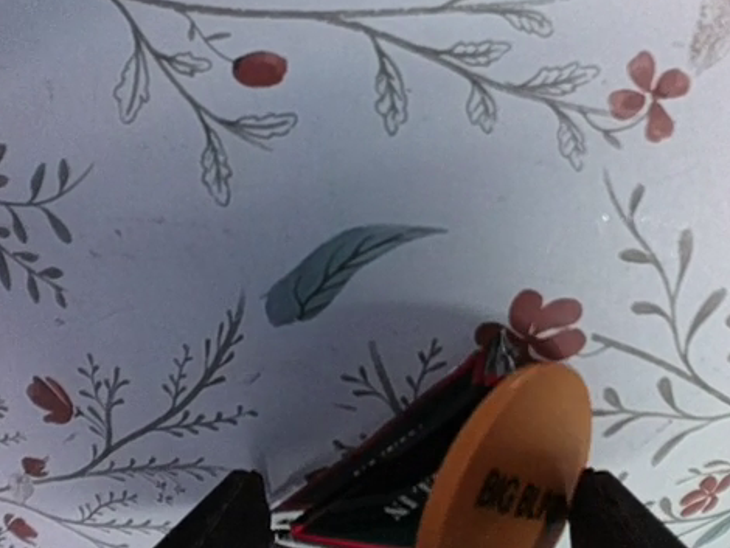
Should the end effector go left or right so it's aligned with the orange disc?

Right.

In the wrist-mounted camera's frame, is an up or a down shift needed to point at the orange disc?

Up.

